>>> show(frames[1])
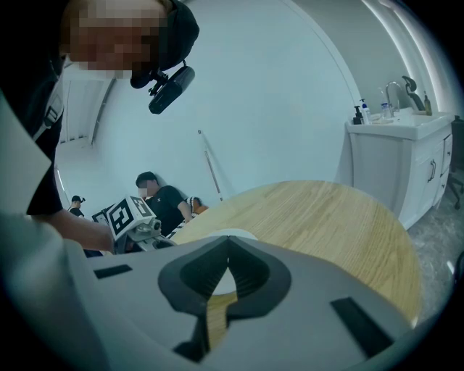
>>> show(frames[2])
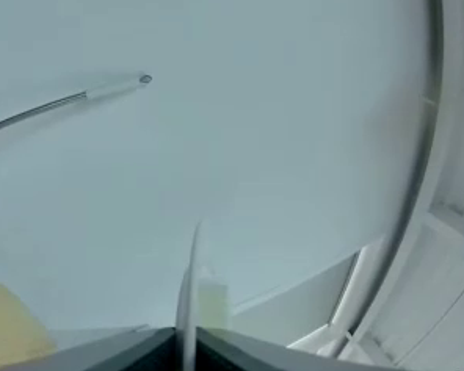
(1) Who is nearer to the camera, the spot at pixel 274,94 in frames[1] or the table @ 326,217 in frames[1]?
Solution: the table @ 326,217 in frames[1]
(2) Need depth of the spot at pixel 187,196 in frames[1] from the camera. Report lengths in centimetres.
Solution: 110.0 cm
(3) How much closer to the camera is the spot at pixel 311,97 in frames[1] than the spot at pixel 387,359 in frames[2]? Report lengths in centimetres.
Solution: 158.8 cm
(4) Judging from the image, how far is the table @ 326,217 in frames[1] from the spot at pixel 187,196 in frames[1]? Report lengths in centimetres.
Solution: 112.6 cm
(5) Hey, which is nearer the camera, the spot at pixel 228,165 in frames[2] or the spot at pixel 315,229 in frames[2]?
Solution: the spot at pixel 228,165 in frames[2]
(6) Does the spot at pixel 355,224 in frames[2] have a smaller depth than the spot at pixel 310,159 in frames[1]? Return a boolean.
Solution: false
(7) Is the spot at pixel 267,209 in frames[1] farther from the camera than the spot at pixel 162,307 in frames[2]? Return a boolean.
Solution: false
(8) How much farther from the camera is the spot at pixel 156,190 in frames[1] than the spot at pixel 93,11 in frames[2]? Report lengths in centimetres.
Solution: 61.1 cm
